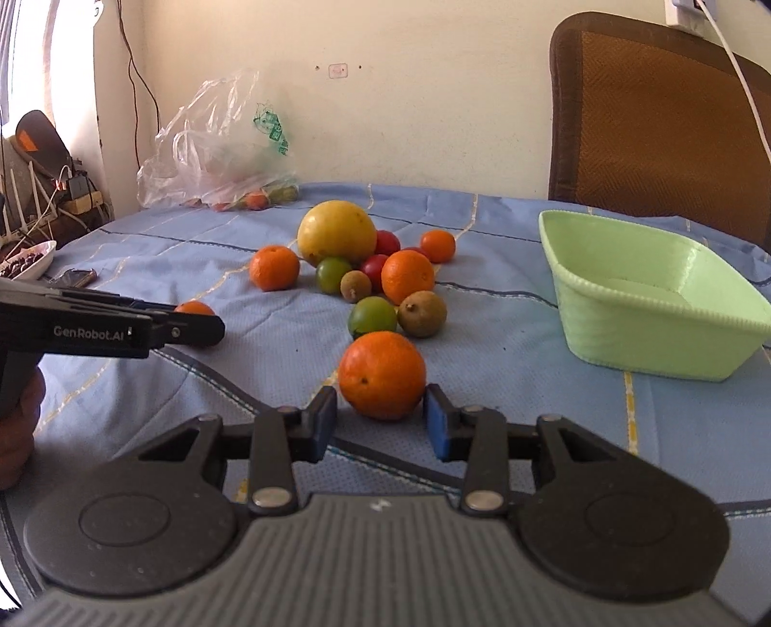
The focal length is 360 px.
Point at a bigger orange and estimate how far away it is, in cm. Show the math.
Pixel: (381, 371)
Opposite edges: (351, 344), (414, 407)
Apparent size = √((414 - 351)² + (407 - 344)²) = 89 px
Physical size ≈ 3.6 cm
Distance from the camera = focal length × physical size / apparent size = 360 × 3.6 / 89 = 14.6 cm
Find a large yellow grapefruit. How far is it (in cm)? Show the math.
Pixel: (336, 229)
Opposite edges: (297, 233), (376, 232)
Apparent size = √((376 - 297)² + (233 - 232)²) = 79 px
Physical size ≈ 6.3 cm
Distance from the camera = focal length × physical size / apparent size = 360 × 6.3 / 79 = 28.7 cm
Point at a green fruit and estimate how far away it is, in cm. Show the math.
Pixel: (373, 314)
Opposite edges: (348, 320), (395, 311)
Apparent size = √((395 - 348)² + (320 - 311)²) = 48 px
Physical size ≈ 2.7 cm
Distance from the camera = focal length × physical size / apparent size = 360 × 2.7 / 48 = 20.3 cm
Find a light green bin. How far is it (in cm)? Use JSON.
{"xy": [646, 299], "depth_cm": 13.7}
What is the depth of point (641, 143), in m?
0.324
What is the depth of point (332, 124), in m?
0.527
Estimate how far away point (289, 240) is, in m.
0.381
